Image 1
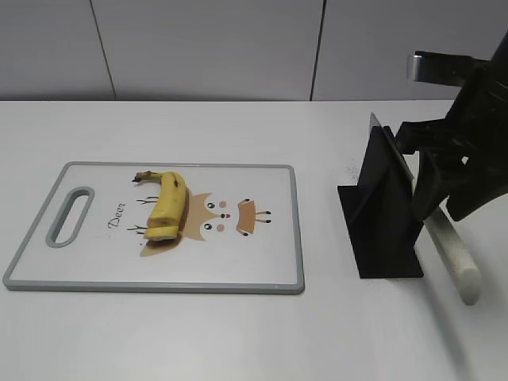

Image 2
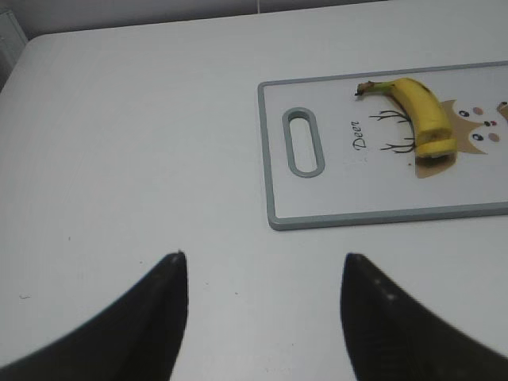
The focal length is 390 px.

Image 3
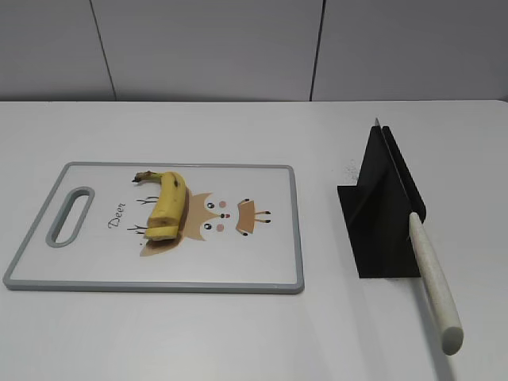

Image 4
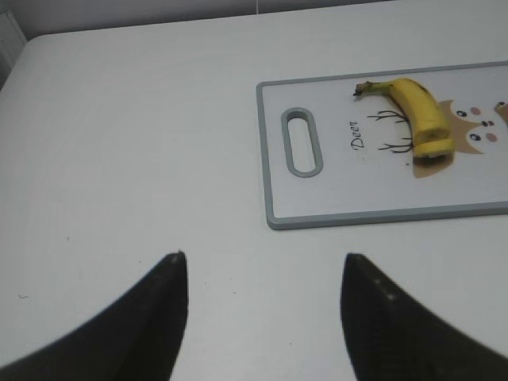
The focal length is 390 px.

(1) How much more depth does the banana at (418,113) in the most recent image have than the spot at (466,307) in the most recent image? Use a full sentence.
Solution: Subtracting the depth of the spot at (466,307) in the most recent image from that of the banana at (418,113) in the most recent image gives 10.7 cm.
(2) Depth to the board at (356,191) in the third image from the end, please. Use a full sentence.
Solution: The board at (356,191) in the third image from the end lies at roughly 40.9 cm from the camera.
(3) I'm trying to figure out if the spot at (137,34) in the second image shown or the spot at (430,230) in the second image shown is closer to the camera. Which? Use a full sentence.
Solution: Of the spot at (137,34) in the second image shown and the spot at (430,230) in the second image shown, the one in front from the camera's view is the spot at (430,230) in the second image shown.
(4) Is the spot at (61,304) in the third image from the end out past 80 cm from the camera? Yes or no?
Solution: No
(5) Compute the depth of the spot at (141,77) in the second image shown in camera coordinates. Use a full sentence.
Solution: The camera is separated from the spot at (141,77) in the second image shown by 57.0 cm.
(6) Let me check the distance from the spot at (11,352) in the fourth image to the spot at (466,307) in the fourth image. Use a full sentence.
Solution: The spot at (11,352) in the fourth image and the spot at (466,307) in the fourth image are 38.7 cm apart.
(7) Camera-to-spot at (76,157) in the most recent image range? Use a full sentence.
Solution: The spot at (76,157) in the most recent image appears at a camera distance of 47.5 cm.
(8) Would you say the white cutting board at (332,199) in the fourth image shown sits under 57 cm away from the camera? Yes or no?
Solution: Yes
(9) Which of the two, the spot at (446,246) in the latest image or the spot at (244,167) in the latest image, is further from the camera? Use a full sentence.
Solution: Out of the spot at (446,246) in the latest image and the spot at (244,167) in the latest image, the one further from the camera is the spot at (244,167) in the latest image.
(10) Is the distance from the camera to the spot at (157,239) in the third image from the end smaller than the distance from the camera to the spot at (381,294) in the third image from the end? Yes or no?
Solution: No
